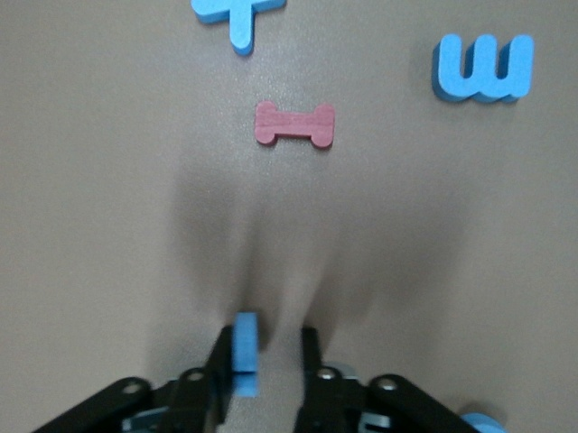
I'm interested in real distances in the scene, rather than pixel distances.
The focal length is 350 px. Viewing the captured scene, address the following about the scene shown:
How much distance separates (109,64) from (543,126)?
18.3cm

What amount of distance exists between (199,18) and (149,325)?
13.3 centimetres

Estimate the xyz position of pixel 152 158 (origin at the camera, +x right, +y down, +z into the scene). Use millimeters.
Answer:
(-59, -25, 148)

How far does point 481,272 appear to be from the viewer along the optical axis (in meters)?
0.151

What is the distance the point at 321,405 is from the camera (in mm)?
94

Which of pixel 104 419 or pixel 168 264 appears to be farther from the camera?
pixel 168 264

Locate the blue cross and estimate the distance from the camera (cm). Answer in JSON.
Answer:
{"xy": [237, 13], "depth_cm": 13.7}

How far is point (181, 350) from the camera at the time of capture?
156mm

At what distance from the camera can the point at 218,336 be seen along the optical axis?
0.155m

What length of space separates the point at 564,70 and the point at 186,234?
17.2 centimetres

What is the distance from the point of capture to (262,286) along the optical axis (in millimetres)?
152

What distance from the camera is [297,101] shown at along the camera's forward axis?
0.145 meters

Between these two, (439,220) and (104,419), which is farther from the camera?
(439,220)

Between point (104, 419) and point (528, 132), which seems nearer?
point (104, 419)

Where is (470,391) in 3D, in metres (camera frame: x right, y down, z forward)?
(0.080, 0.078, 0.155)

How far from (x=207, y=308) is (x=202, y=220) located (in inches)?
1.53

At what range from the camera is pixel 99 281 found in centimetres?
15.3

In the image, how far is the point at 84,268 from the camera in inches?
6.02
